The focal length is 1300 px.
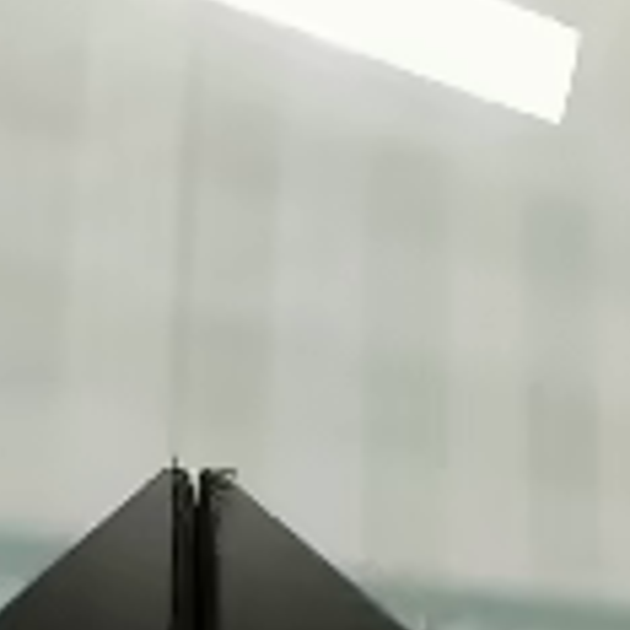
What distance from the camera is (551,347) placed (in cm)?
52.5

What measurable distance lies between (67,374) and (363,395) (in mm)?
115

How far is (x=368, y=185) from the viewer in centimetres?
48.9

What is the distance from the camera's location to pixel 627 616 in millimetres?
517

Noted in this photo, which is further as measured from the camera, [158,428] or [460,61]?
[460,61]

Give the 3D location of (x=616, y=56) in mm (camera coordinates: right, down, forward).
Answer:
(134, -116, 590)

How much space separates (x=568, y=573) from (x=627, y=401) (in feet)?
0.264

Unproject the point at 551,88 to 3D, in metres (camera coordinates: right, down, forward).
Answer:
(0.101, -0.097, 0.561)

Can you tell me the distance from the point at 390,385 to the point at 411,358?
0.050ft

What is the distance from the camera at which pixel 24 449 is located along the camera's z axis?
0.388 m

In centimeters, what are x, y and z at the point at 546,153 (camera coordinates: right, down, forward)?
(9.6, -6.7, 54.9)

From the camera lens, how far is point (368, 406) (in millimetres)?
466

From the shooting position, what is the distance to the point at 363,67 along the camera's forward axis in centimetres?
50.1

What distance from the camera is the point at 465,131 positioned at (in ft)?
1.721

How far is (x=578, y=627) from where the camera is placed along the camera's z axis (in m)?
0.502

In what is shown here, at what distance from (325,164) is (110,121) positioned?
0.088 m

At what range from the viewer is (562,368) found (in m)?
0.525

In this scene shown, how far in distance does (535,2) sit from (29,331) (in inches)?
11.31

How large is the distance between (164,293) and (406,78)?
148 millimetres

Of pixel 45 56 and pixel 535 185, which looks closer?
pixel 45 56
